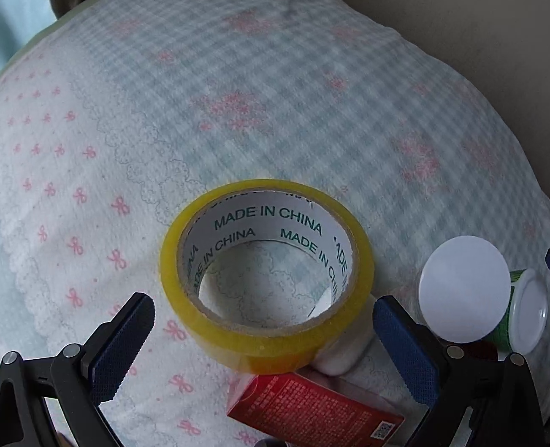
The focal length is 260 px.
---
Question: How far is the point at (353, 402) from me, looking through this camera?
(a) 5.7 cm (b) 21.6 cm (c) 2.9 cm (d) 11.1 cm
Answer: d

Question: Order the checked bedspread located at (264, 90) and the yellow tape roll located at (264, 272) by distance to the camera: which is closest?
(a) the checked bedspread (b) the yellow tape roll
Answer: b

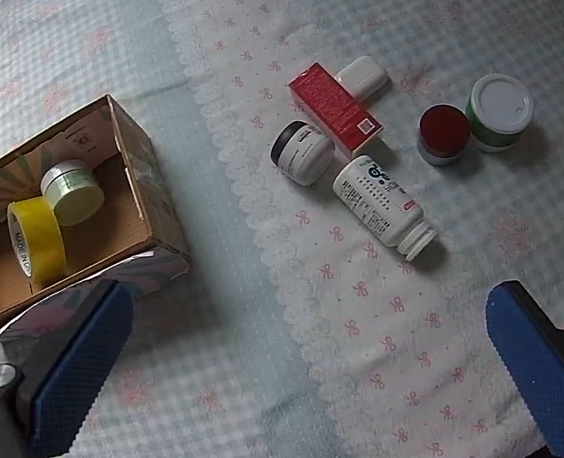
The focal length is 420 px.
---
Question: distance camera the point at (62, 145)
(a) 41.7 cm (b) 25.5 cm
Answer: a

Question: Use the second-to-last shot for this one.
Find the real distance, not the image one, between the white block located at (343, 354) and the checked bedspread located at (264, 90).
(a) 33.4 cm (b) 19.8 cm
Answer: b

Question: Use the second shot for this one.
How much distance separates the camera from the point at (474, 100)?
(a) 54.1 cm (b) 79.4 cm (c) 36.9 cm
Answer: c

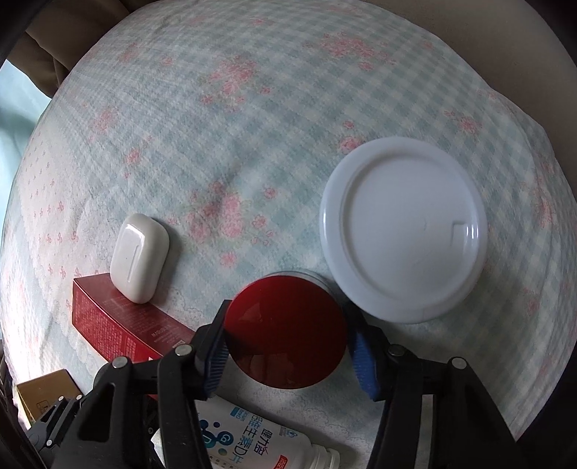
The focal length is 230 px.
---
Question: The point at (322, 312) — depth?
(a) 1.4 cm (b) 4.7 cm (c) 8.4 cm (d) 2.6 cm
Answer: c

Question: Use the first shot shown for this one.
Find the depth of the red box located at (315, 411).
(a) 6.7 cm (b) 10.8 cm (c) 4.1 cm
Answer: b

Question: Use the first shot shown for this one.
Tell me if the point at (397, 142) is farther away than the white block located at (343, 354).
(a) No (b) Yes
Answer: b

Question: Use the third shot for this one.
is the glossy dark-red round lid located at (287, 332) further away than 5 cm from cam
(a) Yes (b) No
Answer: a

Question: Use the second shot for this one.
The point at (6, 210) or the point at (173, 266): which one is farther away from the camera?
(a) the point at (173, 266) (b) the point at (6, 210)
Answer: b

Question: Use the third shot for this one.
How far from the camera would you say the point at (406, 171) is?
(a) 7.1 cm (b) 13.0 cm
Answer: a

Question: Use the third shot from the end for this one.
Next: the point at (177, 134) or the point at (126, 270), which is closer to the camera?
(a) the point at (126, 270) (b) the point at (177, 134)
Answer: a

